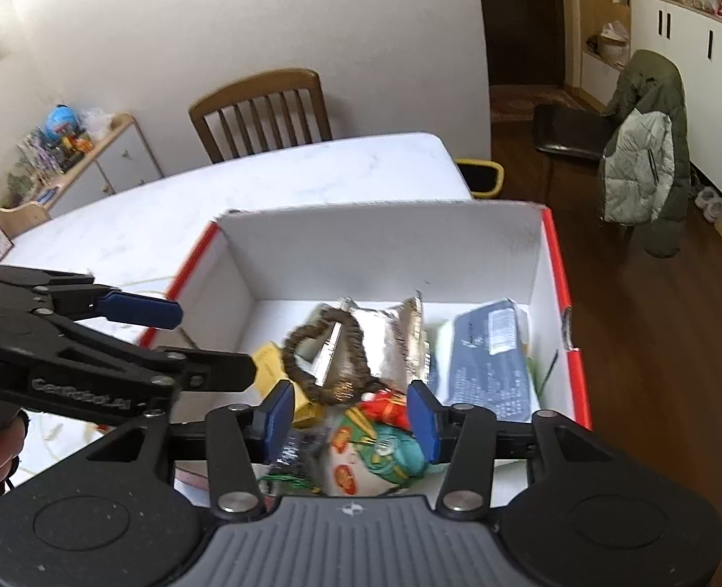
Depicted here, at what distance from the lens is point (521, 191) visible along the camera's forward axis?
5.450 feet

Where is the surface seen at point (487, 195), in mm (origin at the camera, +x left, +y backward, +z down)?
(-429, -1221, -331)

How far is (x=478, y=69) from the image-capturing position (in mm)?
1092

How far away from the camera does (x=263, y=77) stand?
3.325ft

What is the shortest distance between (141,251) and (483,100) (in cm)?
117.8

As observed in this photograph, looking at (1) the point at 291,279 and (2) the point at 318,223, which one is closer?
(2) the point at 318,223

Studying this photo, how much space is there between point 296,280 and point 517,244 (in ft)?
0.656

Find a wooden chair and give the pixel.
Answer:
[263,109]

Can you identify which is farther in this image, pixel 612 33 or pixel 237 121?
pixel 612 33

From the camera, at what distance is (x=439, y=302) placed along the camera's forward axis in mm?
345

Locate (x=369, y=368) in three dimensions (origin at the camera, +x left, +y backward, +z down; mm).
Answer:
(-6, -282, 56)

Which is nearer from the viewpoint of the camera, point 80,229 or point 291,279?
point 291,279

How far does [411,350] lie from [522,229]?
0.124m

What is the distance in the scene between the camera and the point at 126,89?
107.0 centimetres

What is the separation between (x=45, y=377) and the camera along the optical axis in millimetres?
88

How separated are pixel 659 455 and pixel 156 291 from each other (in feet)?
4.114

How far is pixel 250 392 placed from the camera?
31.6 centimetres

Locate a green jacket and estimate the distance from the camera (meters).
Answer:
(647, 145), 0.829 meters

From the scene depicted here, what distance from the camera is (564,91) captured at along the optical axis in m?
2.378
